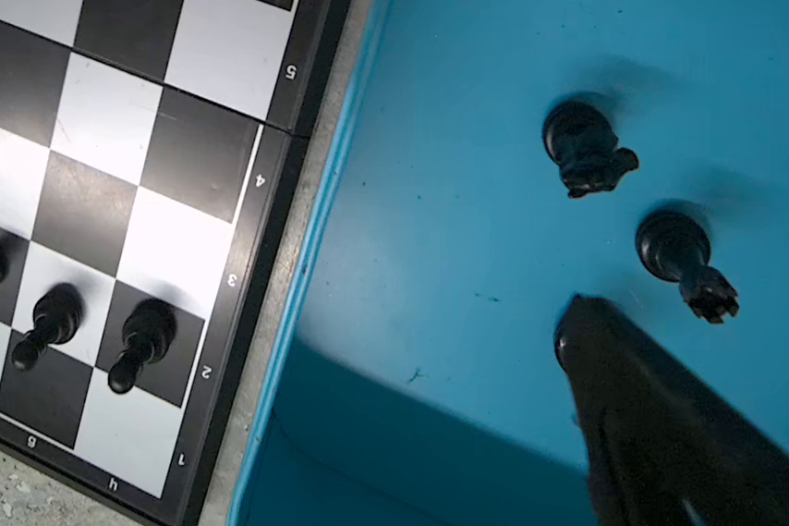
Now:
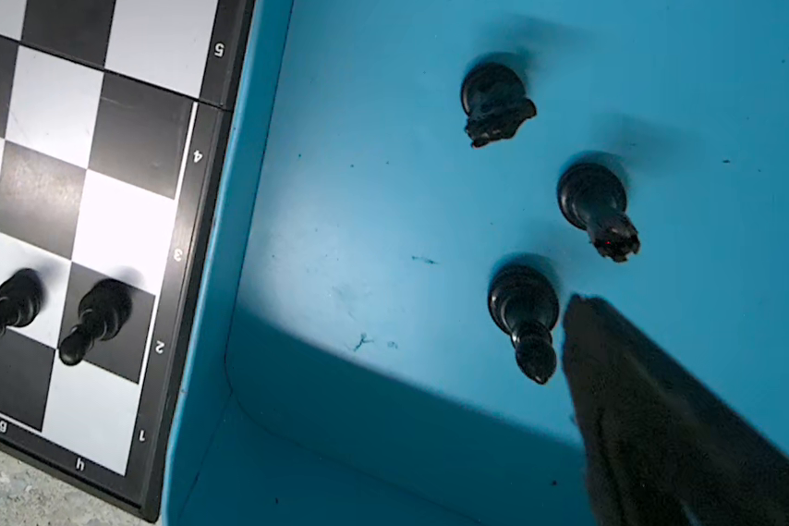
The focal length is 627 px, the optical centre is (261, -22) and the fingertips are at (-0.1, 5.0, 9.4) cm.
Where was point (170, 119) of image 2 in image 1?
[232, 140]
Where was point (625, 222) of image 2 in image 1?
[722, 282]
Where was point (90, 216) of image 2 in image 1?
[137, 234]
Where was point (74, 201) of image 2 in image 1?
[122, 217]
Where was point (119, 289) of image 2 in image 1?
[165, 310]
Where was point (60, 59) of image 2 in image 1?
[115, 69]
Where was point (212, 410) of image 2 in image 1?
[263, 442]
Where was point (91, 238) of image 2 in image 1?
[137, 256]
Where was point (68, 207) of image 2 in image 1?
[116, 223]
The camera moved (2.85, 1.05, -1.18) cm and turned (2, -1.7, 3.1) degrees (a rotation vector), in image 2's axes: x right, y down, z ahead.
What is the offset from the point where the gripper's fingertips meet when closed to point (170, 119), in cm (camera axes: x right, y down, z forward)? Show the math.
In image 1: (232, 140)
Lens distortion: small
With the camera's turn undone = (232, 140) rotated by (-2, 1.7, -3.1) degrees = (260, 164)
Parallax in x = 260 − 170 = 90 px
Pixels from centre = 260 − 261 = -1 px
Depth = (focal length × move right − pixels from centre × move ahead) ÷ parallax = (627 × 2.85 − (-1) × (-1.18)) ÷ 90 = (1786.95 − 1.18) ÷ 90 = 1785.77 ÷ 90 = 19.8 cm
Right of the camera ≈ -2.9 cm
Down from the camera ≈ 4.2 cm
Offset = (right, down, depth) − fingertips = (-2.9, 4.2, 19.8) − (-0.1, 5.0, 9.4) = (-2.8, -0.8, 10.4) cm
Between the fingers? no
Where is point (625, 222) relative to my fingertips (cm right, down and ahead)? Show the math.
In image 1: (722, 282)
Lens distortion: small
With the camera's turn undone = (722, 282) rotated by (-2, 1.7, -3.1) degrees = (777, 290)
Parallax in x = 777 − 625 = 152 px
Pixels from centre = 777 − 261 = 516 px
Depth = (focal length × move right − pixels from centre × move ahead) ÷ parallax = (627 × 2.85 − 516 × (-1.18)) ÷ 152 = (1786.95 − (-608.88)) ÷ 152 = 2395.83 ÷ 152 = 15.8 cm
Right of the camera ≈ 9.2 cm
Down from the camera ≈ 5.8 cm
Offset = (right, down, depth) − fingertips = (9.2, 5.8, 15.8) − (-0.1, 5.0, 9.4) = (9.3, 0.8, 6.4) cm
Between the fingers? no
